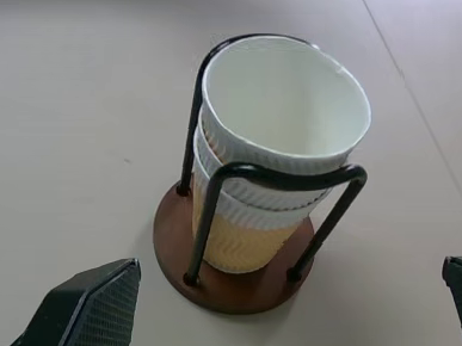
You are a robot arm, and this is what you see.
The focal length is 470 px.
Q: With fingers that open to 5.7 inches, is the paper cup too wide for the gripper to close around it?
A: nope
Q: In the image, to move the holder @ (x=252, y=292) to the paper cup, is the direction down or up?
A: up
